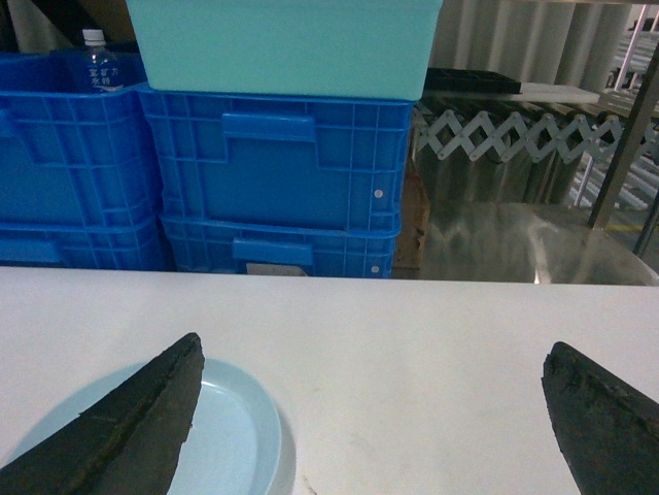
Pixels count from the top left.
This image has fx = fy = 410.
Between point <164, 217> and the blue tray near <232, 433>, which is further from where the shot was taken? Answer: point <164, 217>
Depth of point <244, 129> from the viewer (m)? Answer: 0.456 m
From the camera, how far is point <316, 334> (m)? Answer: 0.433 m
Can you tell how much farther the camera is from point <406, 263> than from point <438, 359> (m)? Answer: 0.495 m
In the actual world, the blue tray near <232, 433> is how far from point <201, 55> (m)? Answer: 0.367 m
